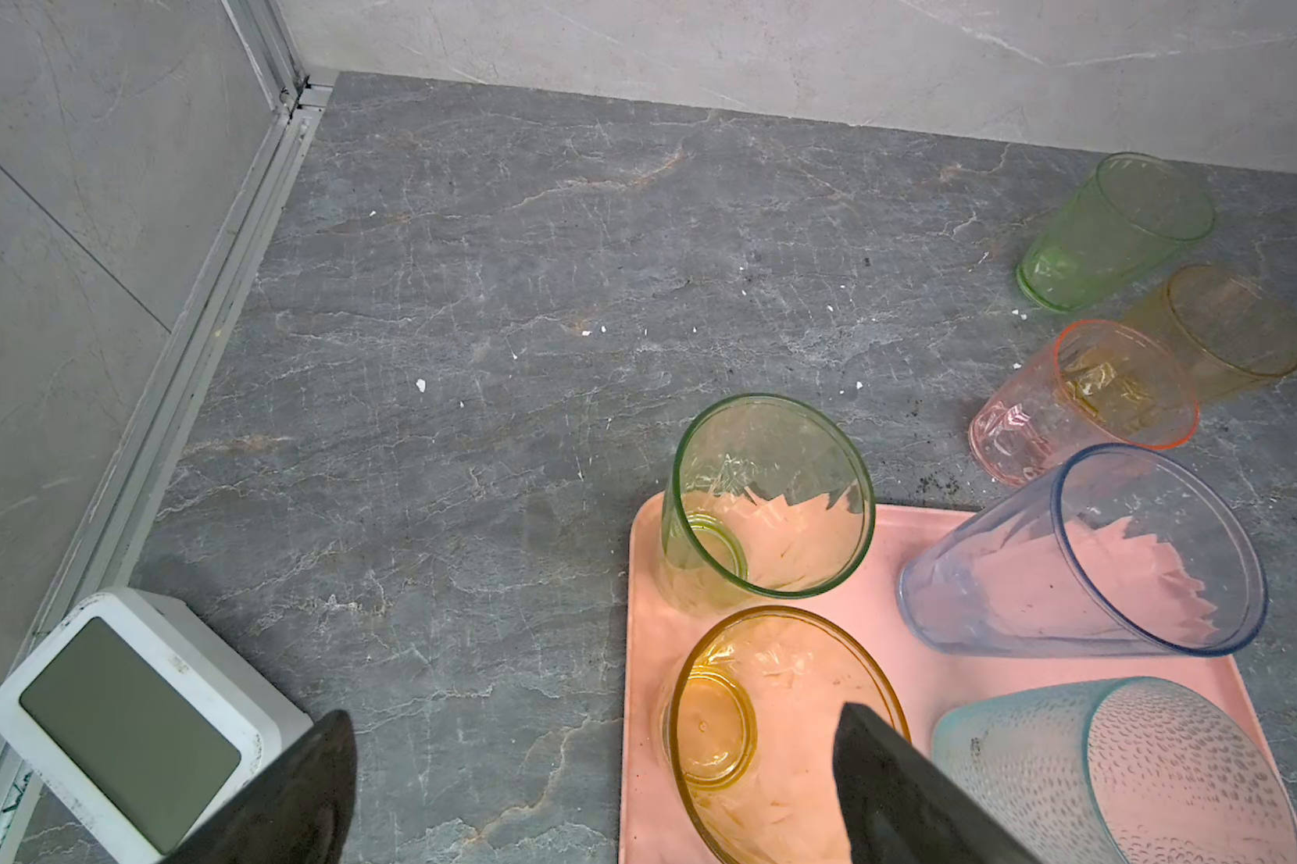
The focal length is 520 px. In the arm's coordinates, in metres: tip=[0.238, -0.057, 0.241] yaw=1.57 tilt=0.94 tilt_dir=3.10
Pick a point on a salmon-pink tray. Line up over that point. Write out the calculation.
Salmon-pink tray: at (669, 861)
Where the gripper would land: (572, 736)
Gap right in the picture ~ 0.052 m
Gap up in the picture ~ -0.056 m
Picture right, in the arm's axes = (cos(yaw), sin(yaw)) = (cos(1.57), sin(1.57)) = (0.001, 1.000)
Picture up, in the arm's axes = (-sin(yaw), cos(yaw)) = (-1.000, 0.001)
Move = gap right * picture right + gap up * picture up = 0.052 * (0.001, 1.000) + (-0.056) * (-1.000, 0.001) = (0.056, 0.052) m
Goal = tip + move = (0.238, -0.057) + (0.056, 0.052) = (0.294, -0.005) m
Distance to move = sqrt(0.056**2 + 0.052**2) = 0.076 m
Lined up before the move (within 0.02 m)? 0.076 >= 0.02, so no
